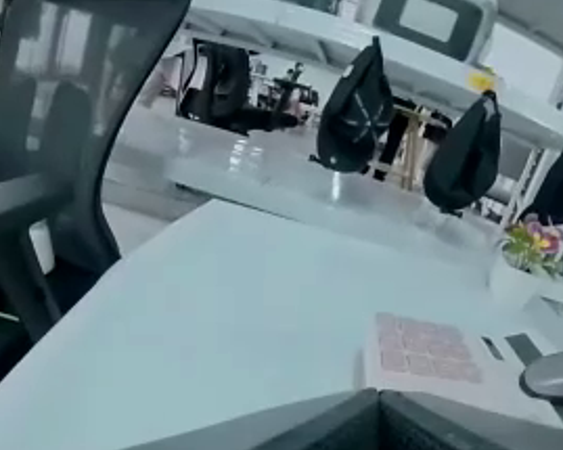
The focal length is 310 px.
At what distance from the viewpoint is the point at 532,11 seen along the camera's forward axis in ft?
2.486

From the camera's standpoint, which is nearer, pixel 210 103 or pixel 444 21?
pixel 444 21

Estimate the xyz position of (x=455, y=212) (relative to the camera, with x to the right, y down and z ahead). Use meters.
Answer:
(0.377, -0.032, 0.622)

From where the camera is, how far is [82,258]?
0.617m

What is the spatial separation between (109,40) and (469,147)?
714mm

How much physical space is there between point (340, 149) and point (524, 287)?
1.403ft

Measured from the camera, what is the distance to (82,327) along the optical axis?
0.778 ft

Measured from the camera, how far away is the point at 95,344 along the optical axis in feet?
0.738

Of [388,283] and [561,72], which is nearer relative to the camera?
[388,283]

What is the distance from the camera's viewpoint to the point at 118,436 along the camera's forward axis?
16.2 centimetres

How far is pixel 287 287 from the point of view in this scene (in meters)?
0.353

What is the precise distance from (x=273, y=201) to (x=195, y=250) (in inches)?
14.35

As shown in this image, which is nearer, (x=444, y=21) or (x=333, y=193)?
(x=444, y=21)

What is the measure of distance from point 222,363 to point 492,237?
1.032 m

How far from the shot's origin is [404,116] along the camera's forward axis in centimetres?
228.3

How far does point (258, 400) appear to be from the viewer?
0.206 metres

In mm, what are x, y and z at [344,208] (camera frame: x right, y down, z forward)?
(148, -41, 745)

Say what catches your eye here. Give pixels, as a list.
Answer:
- calculator [432, 348]
